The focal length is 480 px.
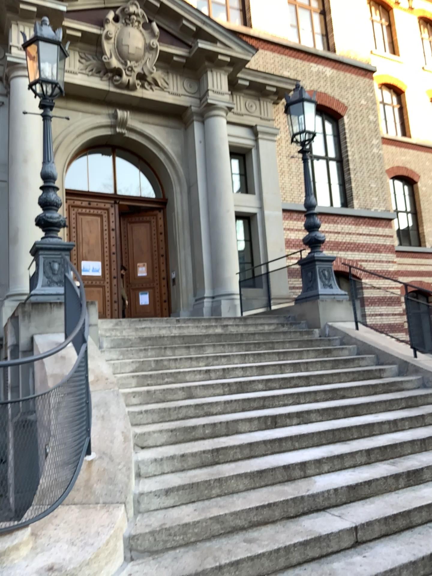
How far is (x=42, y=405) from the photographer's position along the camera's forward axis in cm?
273

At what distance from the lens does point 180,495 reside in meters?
3.33

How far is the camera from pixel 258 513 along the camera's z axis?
3.19 m

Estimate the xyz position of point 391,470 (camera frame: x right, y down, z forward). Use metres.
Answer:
(1.41, 1.51, 3.84)

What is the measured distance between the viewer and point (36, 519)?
9.03 ft

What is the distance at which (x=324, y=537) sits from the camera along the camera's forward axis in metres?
3.06

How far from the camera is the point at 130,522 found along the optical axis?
294 centimetres

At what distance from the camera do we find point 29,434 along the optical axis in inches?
105

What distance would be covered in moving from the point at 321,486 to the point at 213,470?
0.80m

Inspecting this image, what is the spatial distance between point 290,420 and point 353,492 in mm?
1035

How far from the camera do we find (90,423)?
12.2ft

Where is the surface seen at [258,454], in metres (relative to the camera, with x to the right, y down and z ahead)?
(0.36, 1.42, 3.94)

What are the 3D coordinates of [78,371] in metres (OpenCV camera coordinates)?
(-0.95, 0.63, 3.36)

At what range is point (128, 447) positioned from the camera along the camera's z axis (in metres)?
3.49
